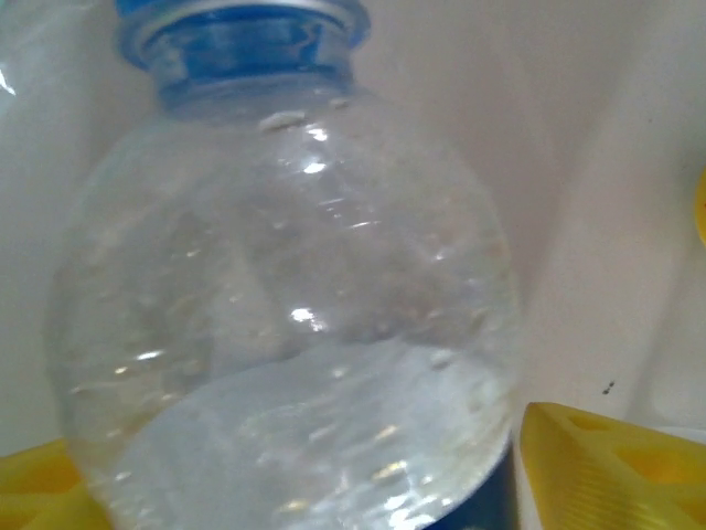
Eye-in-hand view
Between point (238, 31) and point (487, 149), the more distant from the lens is point (487, 149).
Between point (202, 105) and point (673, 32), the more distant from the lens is point (673, 32).
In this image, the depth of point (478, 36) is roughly 3.4 in.
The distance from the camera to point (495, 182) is 3.7 in.
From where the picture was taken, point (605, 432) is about 2.9 in away.
